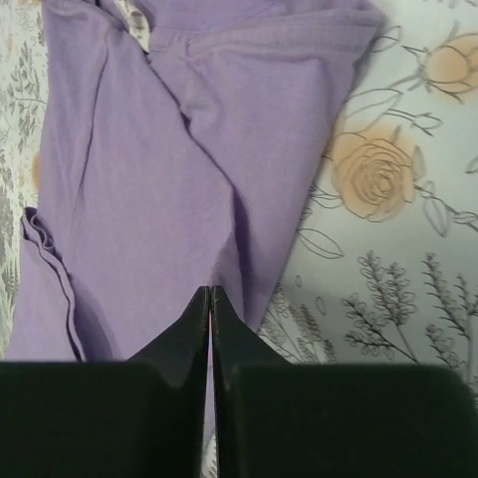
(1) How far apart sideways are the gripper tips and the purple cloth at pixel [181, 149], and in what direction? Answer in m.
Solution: 0.015 meters to the left
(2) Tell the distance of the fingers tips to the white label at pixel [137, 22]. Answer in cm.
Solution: 15.7 centimeters
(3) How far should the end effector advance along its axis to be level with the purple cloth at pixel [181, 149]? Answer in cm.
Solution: 7.4 centimeters
